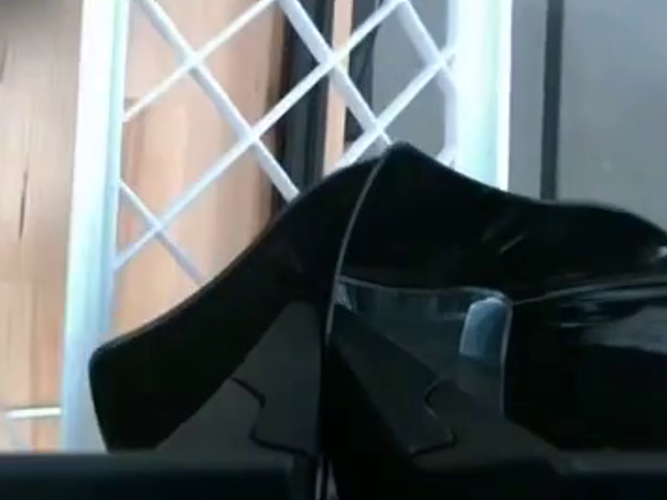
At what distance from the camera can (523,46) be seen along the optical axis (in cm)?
175.6

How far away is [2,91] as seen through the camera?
0.250 m

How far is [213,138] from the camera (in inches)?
12.24

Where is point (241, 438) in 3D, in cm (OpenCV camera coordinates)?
(-0.9, 1.9, 6.1)

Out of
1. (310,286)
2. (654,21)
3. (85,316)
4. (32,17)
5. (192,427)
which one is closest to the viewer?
(192,427)

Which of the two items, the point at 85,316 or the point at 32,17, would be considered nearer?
the point at 85,316

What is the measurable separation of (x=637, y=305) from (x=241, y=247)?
0.212m

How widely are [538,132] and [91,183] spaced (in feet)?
5.939

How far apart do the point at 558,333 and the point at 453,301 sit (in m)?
0.025

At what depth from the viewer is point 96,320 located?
5.36 inches

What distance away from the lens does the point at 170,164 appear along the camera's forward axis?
298 millimetres

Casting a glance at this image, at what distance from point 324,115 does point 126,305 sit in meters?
0.144

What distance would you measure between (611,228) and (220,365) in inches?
3.74

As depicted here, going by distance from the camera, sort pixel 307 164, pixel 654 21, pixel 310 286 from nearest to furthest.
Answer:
pixel 310 286, pixel 307 164, pixel 654 21

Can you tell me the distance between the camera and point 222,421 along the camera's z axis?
0.211 feet

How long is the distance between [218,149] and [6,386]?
15.2cm

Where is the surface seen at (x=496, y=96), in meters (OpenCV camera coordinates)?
(0.053, -0.050, 0.205)

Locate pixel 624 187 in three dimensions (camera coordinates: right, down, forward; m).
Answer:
(0.919, -0.203, 2.053)

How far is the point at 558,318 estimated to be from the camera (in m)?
0.148

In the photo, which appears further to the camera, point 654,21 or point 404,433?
point 654,21

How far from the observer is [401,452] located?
0.064 meters

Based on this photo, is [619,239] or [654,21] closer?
[619,239]

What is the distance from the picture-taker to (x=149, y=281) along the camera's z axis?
0.294m
